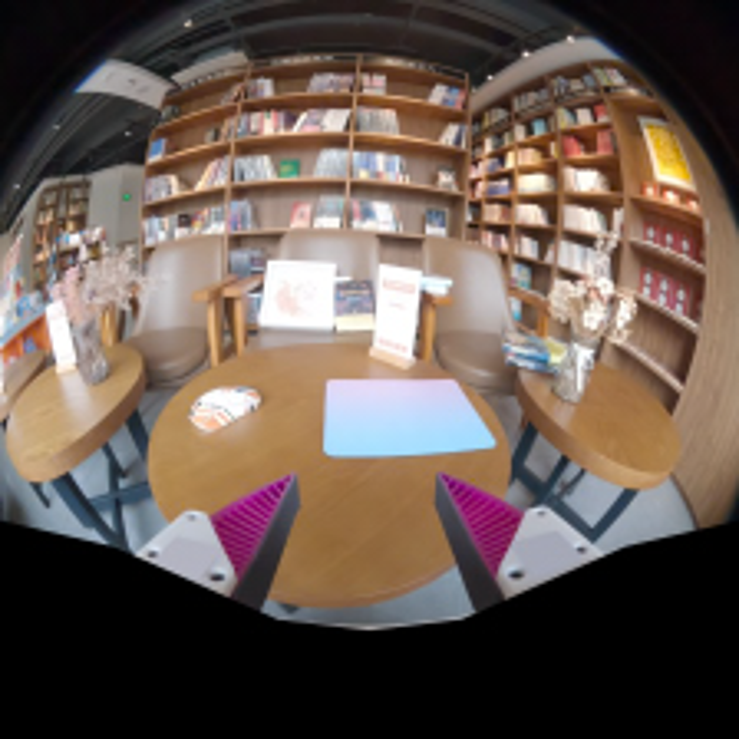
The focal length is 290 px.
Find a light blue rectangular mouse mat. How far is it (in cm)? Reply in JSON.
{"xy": [407, 417], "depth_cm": 46.2}
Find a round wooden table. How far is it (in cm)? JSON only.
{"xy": [364, 496], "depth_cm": 31.8}
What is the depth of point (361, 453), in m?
0.38
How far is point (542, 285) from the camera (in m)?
2.54
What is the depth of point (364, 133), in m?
1.45
